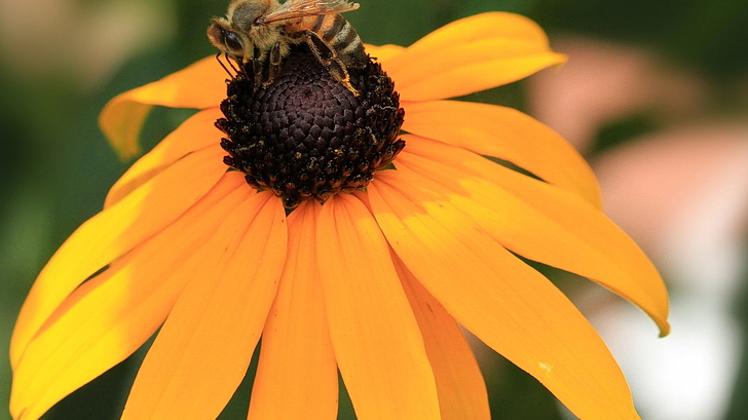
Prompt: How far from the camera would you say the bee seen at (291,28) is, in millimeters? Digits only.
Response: 122

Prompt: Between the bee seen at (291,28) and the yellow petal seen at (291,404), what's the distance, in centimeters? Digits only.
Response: 3.4

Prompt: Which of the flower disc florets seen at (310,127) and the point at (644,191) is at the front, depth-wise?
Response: flower disc florets seen at (310,127)

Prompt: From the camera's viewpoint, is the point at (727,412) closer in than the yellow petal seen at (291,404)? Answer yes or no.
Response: No

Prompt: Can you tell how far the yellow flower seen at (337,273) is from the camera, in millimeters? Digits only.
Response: 115

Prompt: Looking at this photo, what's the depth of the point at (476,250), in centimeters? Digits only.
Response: 11.6

